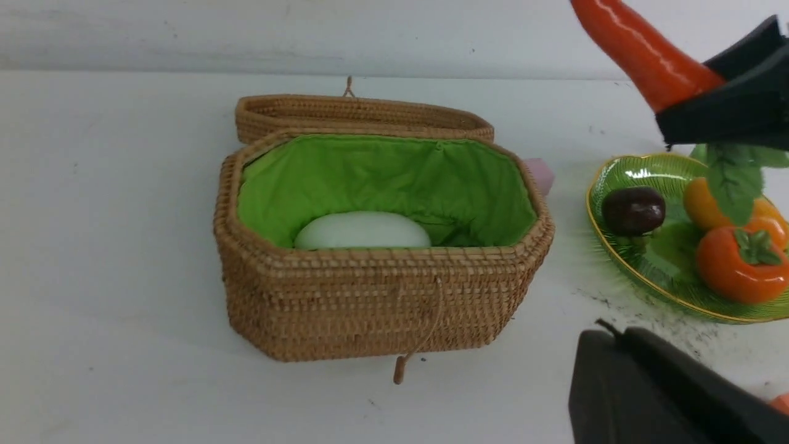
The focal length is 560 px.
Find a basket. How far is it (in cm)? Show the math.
Location: (371, 115)
Endpoints: (235, 110), (455, 109)
Span in pixels = √((455 − 235)² + (110 − 109)²) = 220 px
Actual span ≈ 25.2 cm
Depth = focal length × actual span / span in pixels = 560 × 25.2 / 220 = 64.1 cm
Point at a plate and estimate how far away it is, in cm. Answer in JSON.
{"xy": [658, 266], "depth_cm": 61.4}
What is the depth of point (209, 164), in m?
0.627
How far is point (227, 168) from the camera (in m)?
0.449
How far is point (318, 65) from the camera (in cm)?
79.2
